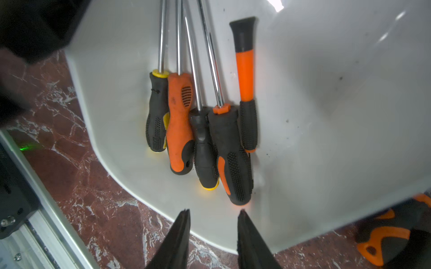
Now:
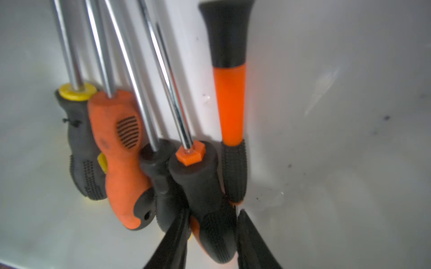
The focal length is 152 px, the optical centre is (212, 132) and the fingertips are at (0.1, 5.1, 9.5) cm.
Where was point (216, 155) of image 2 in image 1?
[237, 110]
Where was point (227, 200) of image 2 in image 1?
[244, 149]
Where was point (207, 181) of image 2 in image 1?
[231, 124]
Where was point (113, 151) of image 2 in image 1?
[177, 106]
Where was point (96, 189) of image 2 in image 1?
[158, 140]
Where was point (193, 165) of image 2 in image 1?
[222, 114]
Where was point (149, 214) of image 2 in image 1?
[189, 163]
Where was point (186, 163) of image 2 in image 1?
[218, 112]
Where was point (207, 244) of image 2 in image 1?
[231, 179]
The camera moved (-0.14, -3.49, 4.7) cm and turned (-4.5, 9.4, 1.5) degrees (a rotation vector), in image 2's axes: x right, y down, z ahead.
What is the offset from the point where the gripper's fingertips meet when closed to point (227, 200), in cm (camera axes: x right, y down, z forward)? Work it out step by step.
Same point in image 1: (244, 149)
Lens distortion: small
Corrected for the turn = (244, 149) rotated by (4.5, -9.4, -1.5) degrees = (219, 136)
Shift in y = 136 - 200 = -64 px
Pixels from centre = 136 - 132 = 4 px
Depth = (focal length * move down - pixels from centre * move ahead) / shift = (152 * (-3.49) - 4 * 4.7) / (-64) = (-530.48 - 18.8) / (-64) = -549.28 / (-64) = 8.6 cm
Right of the camera ~ 0.9 cm
Down from the camera ~ 3.6 cm
From the fingertips = (right, down, depth) - fingertips = (0.9, 3.6, 8.6) - (0.1, 5.1, 9.5) = (0.8, -1.5, -0.9) cm
Between the fingers? maybe
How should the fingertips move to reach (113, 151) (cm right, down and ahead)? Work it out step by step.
Same point in image 1: (177, 106)
Lens distortion: small, but non-square pixels can throw off triangulation
Depth by eye ~ 7.6 cm
Right of the camera = (x - centre x) * depth / focal length = (113 - 212) * 7.6 / 152 = -5.0 cm
Down from the camera = (y - centre y) * depth / focal length = (151 - 132) * 7.6 / 152 = 1.0 cm
From the fingertips = (right, down, depth) - fingertips = (-5.0, 1.0, 7.6) - (0.1, 5.1, 9.5) = (-5.1, -4.1, -1.9) cm
Between the fingers? no
